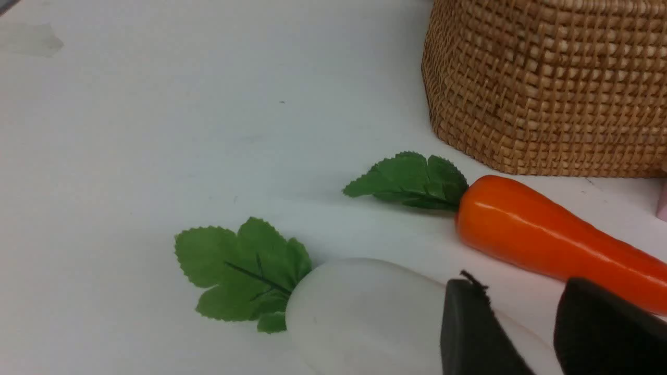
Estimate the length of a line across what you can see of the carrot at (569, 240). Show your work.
Physical size ≈ 3.5 cm
Edges: (556, 279), (578, 217)
Size in the image = √((578 - 556)² + (279 - 217)²) = 66 px
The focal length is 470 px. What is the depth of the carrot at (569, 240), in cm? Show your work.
Distance from the camera = focal length · physical size / size in the image = 470 · 3.5 / 66 = 24.9 cm
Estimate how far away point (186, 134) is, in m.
0.332
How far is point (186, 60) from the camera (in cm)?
40.3
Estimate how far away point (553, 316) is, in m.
0.244
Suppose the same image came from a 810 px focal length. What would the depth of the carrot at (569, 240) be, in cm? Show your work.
Distance from the camera = focal length · physical size / size in the image = 810 · 3.5 / 66 = 43.0 cm
